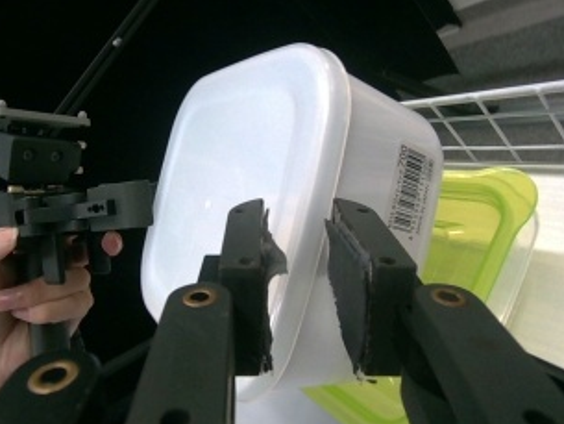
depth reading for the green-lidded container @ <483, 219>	16 cm
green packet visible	no
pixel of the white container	<280, 147>
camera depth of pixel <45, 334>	25 cm
